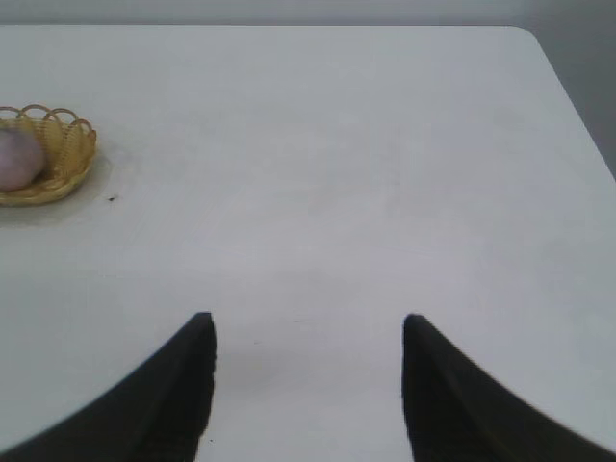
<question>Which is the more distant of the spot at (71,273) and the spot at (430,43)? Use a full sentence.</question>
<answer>In this photo, of the spot at (71,273) and the spot at (430,43), the more distant one is the spot at (430,43).</answer>
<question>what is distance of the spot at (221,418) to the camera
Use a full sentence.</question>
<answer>The distance between the lens and the spot at (221,418) is 31.0 cm.</answer>
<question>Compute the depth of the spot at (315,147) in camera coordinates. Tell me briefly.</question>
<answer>The depth at the spot at (315,147) is 48.1 cm.</answer>
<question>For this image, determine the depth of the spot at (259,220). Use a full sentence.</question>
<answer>The spot at (259,220) appears at a camera distance of 41.9 cm.</answer>
